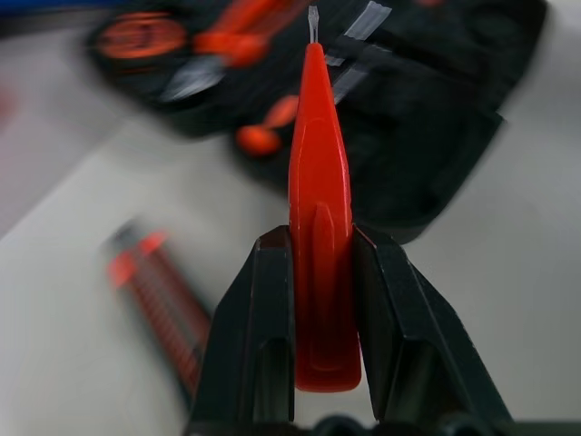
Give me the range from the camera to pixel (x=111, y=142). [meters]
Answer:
about 0.212 m
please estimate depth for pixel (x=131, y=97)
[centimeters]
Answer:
about 19.9 cm
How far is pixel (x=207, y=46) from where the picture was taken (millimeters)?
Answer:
about 222 mm
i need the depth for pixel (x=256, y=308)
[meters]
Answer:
about 0.062 m
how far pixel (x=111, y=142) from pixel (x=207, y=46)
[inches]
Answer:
about 3.3 in
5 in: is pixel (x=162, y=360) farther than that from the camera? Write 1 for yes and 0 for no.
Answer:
1
